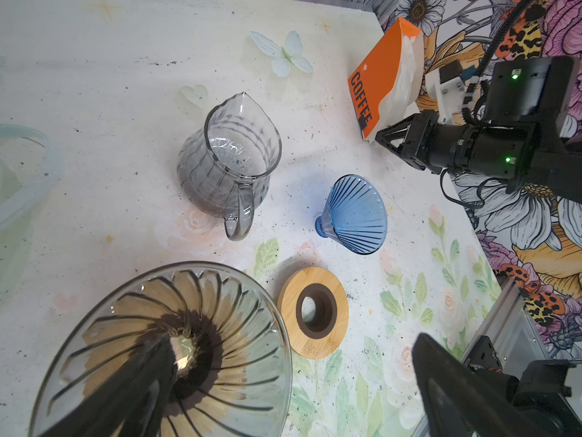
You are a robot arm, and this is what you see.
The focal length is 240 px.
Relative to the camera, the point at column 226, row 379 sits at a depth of 0.163 m.
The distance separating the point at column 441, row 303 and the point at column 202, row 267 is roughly 0.481 m.
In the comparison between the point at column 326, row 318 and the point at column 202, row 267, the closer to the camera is the point at column 202, row 267.
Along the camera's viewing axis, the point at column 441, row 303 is 0.460 m out.
